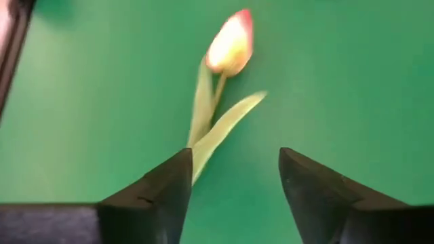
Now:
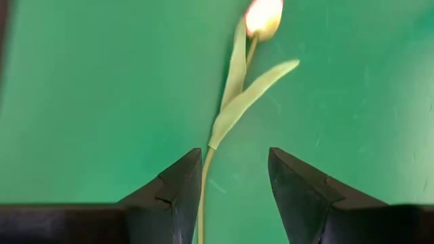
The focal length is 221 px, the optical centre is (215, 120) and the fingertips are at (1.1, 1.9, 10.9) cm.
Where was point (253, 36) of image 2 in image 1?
[221, 72]
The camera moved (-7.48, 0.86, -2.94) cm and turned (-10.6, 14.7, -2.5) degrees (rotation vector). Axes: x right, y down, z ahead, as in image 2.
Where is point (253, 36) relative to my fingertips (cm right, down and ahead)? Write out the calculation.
Same point in image 1: (221, 72)
Lens distortion: small
With the camera's turn undone = (221, 72) rotated by (10.6, -14.7, 2.5) degrees = (165, 24)
Shift in x = 165 − 253 = -88 px
Pixels from centre = 165 − 215 = -50 px
Depth = (focal length × move right − pixels from centre × move ahead) / shift = (221 × (-7.48) − (-50) × (-2.94)) / (-88) = (-1653.08 − 147) / (-88) = -1800.08 / (-88) = 20.5 cm
Right of the camera = (x − centre x) × depth / focal length = (253 − 215) × 20.5 / 221 = 3.5 cm
Down from the camera = (y − centre y) × depth / focal length = (36 − 120) × 20.5 / 221 = -7.8 cm
Offset = (right, down, depth) − fingertips = (3.5, -7.8, 20.5) − (1.1, 1.9, 10.9) = (2.4, -9.7, 9.6) cm
Would closing now pinch that exact spot? no
